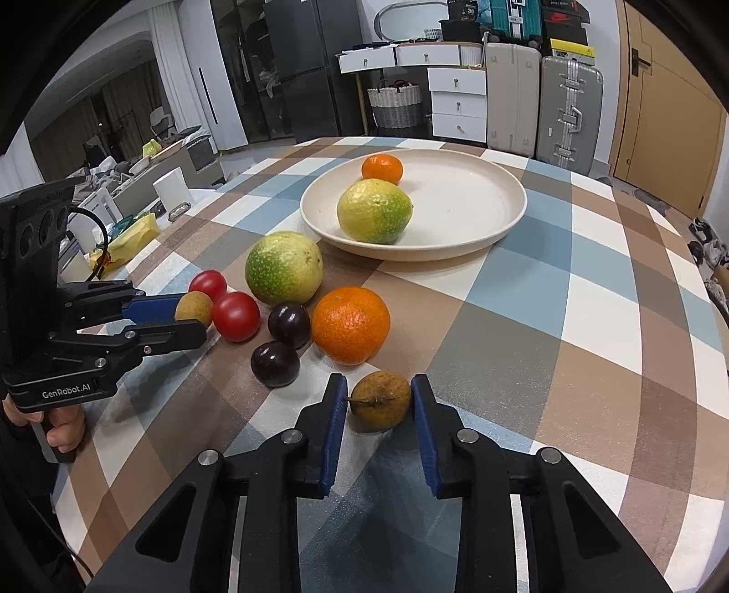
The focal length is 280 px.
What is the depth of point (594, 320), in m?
0.146
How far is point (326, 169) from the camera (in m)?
0.356
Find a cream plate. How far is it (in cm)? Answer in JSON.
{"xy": [467, 200], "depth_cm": 24.3}
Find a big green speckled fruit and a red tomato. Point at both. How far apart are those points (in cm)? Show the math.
Big green speckled fruit: pixel (373, 210), depth ~ 18.0 cm
Red tomato: pixel (236, 315), depth ~ 15.0 cm
Offset across the image ~ 10.7 cm
Depth offset = 18.0 - 15.0 = 3.0 cm
Distance = sqrt(offset across the image**2 + depth offset**2) = sqrt(10.7**2 + 3.0**2) = 11.1 cm
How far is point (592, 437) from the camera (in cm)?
10.2
